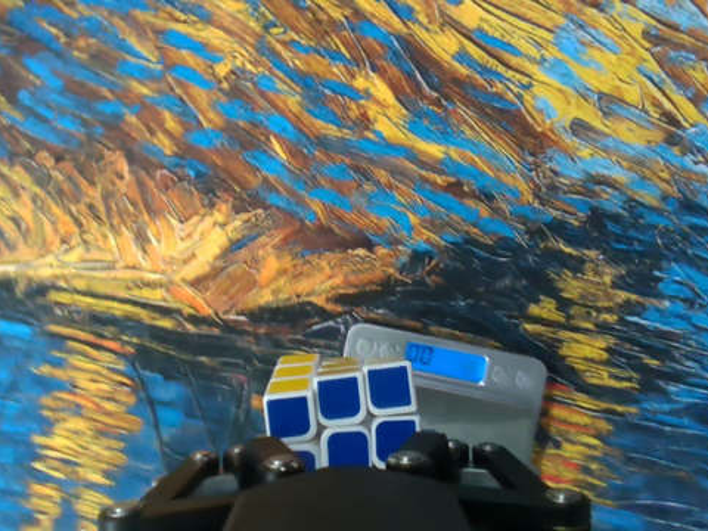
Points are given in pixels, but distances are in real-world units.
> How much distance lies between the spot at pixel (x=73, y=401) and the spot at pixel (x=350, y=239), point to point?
Approx. 17.7 cm.
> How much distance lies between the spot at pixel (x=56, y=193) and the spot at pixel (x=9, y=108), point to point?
Approx. 5.1 cm.
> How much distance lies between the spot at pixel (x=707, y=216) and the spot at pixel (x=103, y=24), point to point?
Approx. 33.1 cm.
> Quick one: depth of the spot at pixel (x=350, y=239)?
Approx. 35.6 cm.
